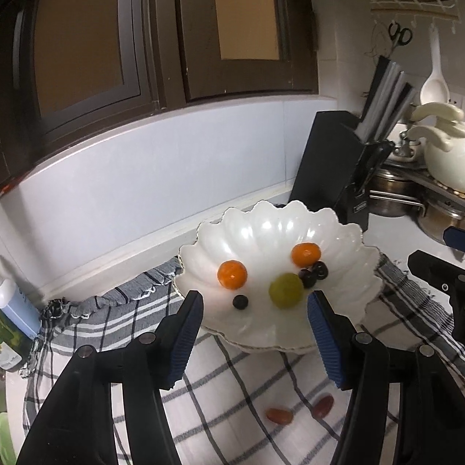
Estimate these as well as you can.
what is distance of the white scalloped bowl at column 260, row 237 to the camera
About 405mm
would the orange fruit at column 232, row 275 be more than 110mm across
Nope
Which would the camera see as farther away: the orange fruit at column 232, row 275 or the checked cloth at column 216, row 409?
The orange fruit
